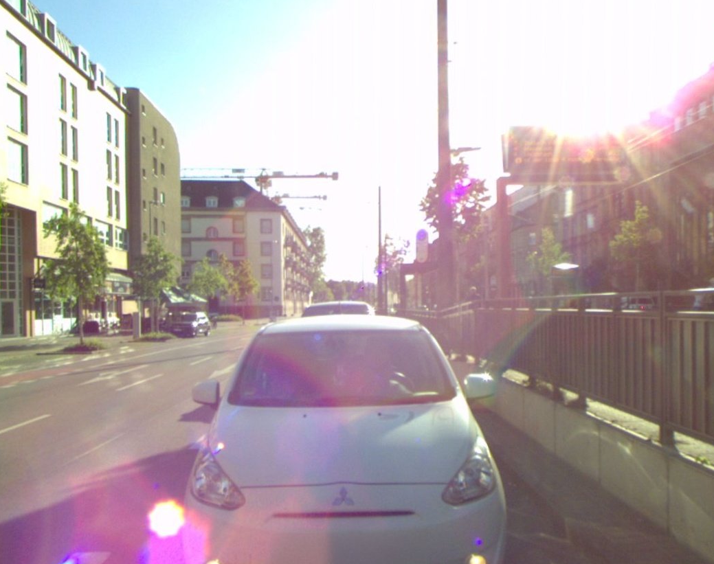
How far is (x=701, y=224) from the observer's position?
46636mm

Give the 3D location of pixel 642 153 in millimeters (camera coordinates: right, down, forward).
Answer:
(25905, -11476, 58027)

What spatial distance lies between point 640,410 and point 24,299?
37.2 meters

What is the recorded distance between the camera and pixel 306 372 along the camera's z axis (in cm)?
488

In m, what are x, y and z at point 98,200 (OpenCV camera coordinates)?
(-18.30, -5.70, 44.16)

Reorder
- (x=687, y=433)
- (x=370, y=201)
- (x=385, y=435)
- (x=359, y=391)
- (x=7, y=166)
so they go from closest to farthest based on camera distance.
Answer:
(x=385, y=435)
(x=687, y=433)
(x=359, y=391)
(x=7, y=166)
(x=370, y=201)

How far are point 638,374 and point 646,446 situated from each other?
1.75 feet

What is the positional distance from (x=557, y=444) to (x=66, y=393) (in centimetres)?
1136

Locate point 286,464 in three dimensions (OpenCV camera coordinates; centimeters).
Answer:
(-36, 93, 312)

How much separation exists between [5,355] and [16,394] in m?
12.4

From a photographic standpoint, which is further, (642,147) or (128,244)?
(642,147)

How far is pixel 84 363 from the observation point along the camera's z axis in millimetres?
21771

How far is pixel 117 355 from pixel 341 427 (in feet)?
78.9

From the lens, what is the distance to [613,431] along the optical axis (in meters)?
5.02

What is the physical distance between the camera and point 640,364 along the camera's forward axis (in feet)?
13.9

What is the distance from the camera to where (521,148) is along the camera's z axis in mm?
8578

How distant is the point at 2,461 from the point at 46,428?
2.06 metres

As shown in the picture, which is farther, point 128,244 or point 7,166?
point 128,244

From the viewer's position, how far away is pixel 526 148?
861cm

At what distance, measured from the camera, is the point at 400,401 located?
4581mm

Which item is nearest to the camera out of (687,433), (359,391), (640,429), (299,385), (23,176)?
(687,433)

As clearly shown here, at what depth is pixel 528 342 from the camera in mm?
6735

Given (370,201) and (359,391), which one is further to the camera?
(370,201)
